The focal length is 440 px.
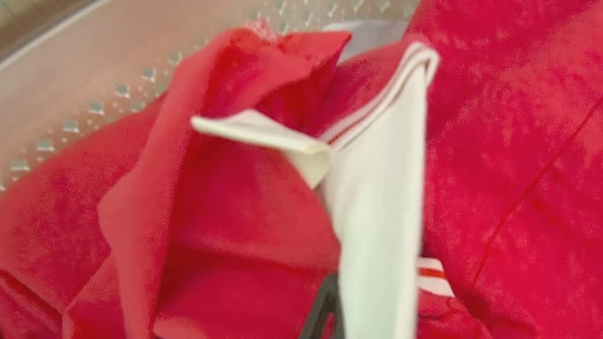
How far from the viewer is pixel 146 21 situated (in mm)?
185

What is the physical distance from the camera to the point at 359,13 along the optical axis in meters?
0.242

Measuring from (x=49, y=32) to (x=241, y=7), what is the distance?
7.9 cm

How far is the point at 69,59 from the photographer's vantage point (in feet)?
0.579

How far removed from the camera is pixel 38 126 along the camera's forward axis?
191 millimetres

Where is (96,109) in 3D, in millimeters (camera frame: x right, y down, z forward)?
(-88, -25, 205)

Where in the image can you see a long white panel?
(380,204)

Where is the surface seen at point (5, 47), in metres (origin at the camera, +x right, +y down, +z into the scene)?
(-0.096, -0.039, 0.158)

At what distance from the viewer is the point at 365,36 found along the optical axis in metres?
0.245

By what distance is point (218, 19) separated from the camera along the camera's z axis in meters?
0.207

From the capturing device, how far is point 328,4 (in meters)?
0.235

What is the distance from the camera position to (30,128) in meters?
0.189
